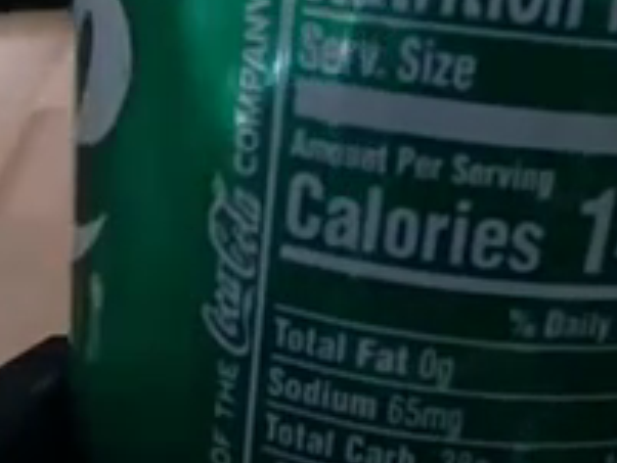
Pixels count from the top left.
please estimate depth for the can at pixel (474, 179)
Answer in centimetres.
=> 7.0 centimetres
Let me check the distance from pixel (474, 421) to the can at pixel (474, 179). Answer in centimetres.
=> 1.9 centimetres
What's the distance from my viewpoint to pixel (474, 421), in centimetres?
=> 7.6 centimetres
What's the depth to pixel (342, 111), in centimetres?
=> 6.9 centimetres
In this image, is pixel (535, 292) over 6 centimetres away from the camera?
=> Yes
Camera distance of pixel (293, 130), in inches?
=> 2.8 inches
